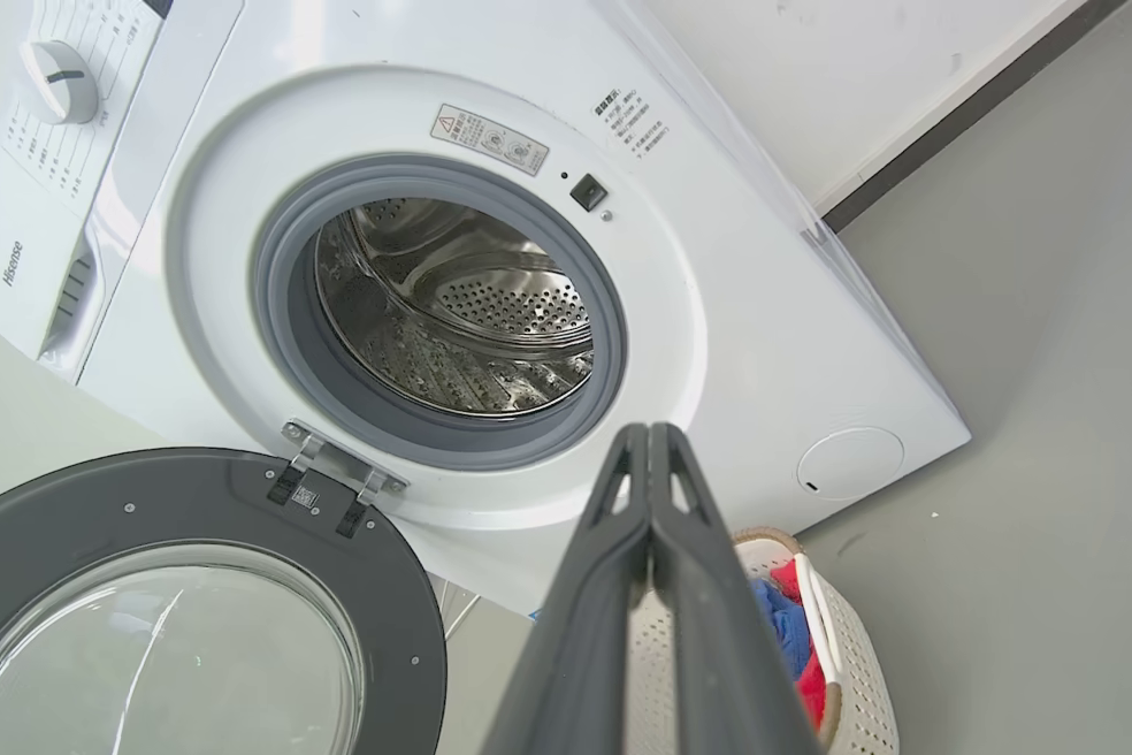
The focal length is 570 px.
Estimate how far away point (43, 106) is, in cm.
38.1
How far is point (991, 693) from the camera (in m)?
0.48
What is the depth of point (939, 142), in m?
0.94
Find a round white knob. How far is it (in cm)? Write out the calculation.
Pixel: (60, 88)
Opposite edges: (58, 42), (58, 123)
Apparent size = 123 - 42 = 81 px
Actual size ≈ 5.4 cm
Depth = focal length · actual size / apparent size = 570 · 5.4 / 81 = 38.0 cm
